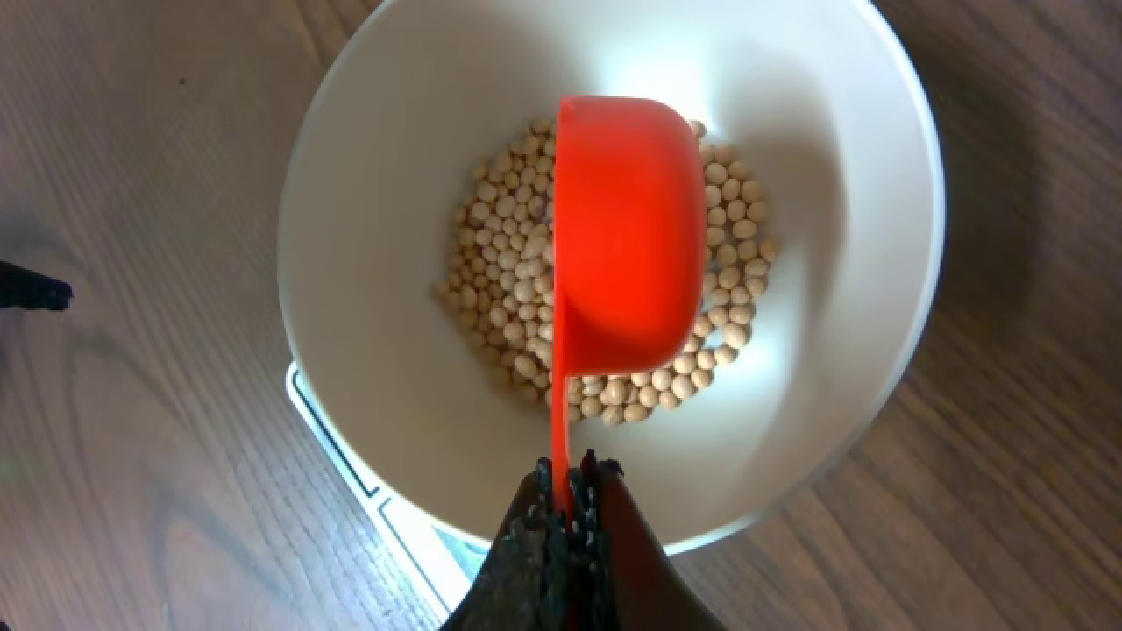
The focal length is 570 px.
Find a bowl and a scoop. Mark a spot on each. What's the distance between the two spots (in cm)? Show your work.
Bowl: at (379, 158), depth ≈ 18.1 cm
Scoop: at (626, 228), depth ≈ 10.3 cm
Difference in the image plane ≈ 7.7 cm
Depth difference = 18.1 - 10.3 = 7.8 cm
Total distance = √(difference in the image plane² + depth difference²) = √(7.7² + 7.8²) = 11.0 cm
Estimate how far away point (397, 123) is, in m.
0.181
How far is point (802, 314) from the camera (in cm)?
16.4
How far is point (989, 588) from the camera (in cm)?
19.2
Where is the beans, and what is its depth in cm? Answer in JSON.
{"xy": [509, 279], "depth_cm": 20.3}
